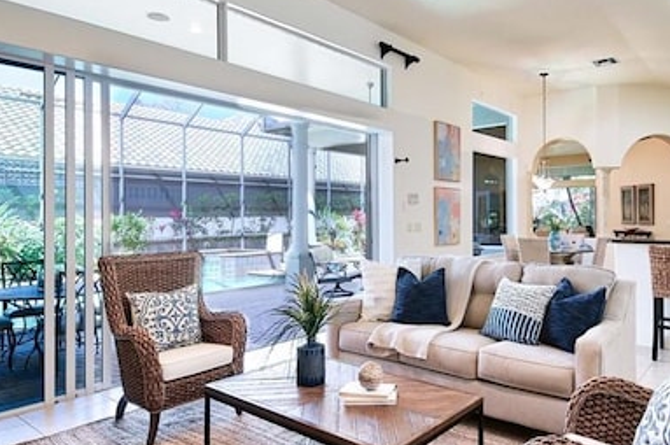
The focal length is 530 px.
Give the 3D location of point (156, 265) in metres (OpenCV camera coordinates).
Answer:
(-1.20, 0.29, 3.91)

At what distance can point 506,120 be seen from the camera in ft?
28.6

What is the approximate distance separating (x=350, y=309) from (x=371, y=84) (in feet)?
9.34

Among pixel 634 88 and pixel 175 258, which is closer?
pixel 175 258

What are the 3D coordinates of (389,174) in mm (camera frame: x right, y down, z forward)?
(650, -562, 6138)

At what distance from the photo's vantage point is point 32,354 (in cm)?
407

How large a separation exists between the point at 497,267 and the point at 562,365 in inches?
43.7

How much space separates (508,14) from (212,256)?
376cm

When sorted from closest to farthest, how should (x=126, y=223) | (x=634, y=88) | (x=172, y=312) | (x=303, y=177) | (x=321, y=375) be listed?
(x=321, y=375)
(x=172, y=312)
(x=126, y=223)
(x=303, y=177)
(x=634, y=88)

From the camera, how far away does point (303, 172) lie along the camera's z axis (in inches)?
225

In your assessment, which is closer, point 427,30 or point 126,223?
point 126,223

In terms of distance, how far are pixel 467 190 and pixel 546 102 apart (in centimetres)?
269

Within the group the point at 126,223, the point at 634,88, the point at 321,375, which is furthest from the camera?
the point at 634,88

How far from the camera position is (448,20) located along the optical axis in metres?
5.49

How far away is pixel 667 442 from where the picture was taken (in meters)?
1.46

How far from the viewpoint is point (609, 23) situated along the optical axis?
5273 millimetres

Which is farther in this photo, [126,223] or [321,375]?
[126,223]

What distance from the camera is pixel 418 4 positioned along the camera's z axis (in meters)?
5.14

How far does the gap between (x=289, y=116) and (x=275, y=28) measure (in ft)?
2.64

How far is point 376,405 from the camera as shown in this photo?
2521 mm

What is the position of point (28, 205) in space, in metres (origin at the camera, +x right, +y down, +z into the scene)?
(-2.06, -0.12, 4.00)

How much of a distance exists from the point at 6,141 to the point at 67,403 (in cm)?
185

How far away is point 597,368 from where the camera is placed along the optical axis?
2.74 m
